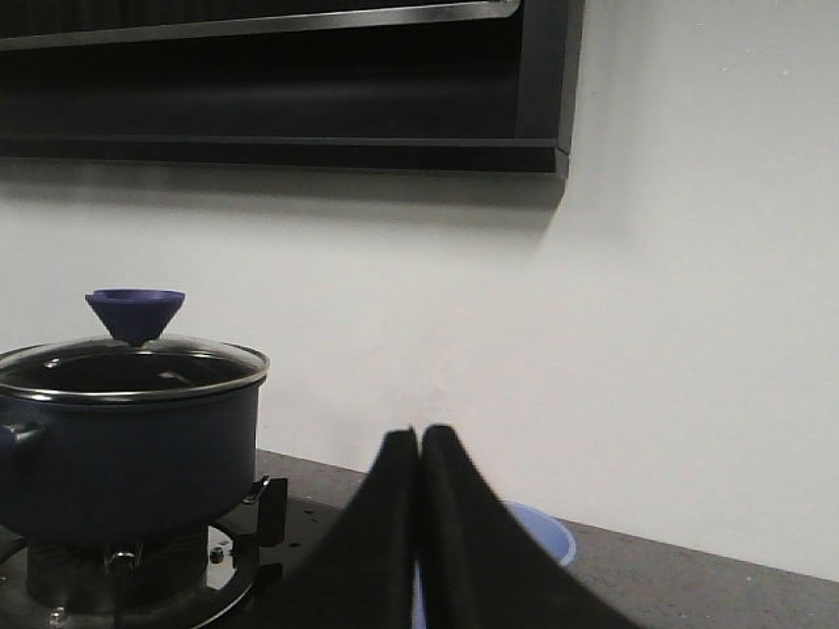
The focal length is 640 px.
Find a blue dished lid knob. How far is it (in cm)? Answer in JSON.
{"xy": [135, 315], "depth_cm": 40.4}
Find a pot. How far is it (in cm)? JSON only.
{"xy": [129, 425], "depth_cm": 34.5}
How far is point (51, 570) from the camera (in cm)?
38.0
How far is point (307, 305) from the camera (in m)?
0.68
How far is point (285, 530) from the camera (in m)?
0.52
